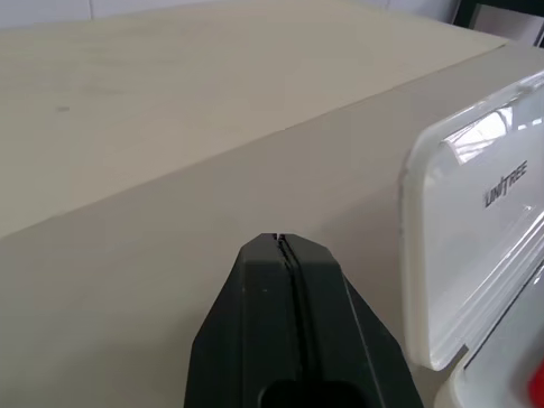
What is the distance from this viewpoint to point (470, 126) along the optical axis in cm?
15.1

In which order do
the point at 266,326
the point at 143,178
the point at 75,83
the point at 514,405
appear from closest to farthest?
1. the point at 266,326
2. the point at 514,405
3. the point at 143,178
4. the point at 75,83

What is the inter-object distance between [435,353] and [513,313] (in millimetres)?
67

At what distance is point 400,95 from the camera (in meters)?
0.41

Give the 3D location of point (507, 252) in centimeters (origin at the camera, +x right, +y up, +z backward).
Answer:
(10.5, -2.2, -20.0)

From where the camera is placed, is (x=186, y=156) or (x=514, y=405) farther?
(x=186, y=156)

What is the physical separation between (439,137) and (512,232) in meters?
0.10

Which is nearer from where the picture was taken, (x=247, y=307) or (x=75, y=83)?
(x=247, y=307)

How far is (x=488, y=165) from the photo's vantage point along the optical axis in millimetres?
170

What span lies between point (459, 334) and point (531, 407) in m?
0.04

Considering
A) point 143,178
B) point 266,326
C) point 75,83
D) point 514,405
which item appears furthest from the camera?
point 75,83

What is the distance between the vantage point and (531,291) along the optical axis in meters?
0.20

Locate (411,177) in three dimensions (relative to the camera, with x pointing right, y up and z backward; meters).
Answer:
(0.036, 0.007, -0.119)

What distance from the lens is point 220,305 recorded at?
7.1 cm

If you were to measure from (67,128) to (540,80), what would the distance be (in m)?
0.27

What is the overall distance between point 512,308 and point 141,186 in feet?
0.64

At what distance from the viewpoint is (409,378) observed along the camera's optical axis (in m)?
0.06

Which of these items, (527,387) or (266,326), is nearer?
(266,326)

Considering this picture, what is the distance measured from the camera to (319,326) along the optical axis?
0.207 feet

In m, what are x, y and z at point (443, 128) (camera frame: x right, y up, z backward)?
(0.051, 0.023, -0.135)

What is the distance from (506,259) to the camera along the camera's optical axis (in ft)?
0.65

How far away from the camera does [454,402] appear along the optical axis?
0.449 ft
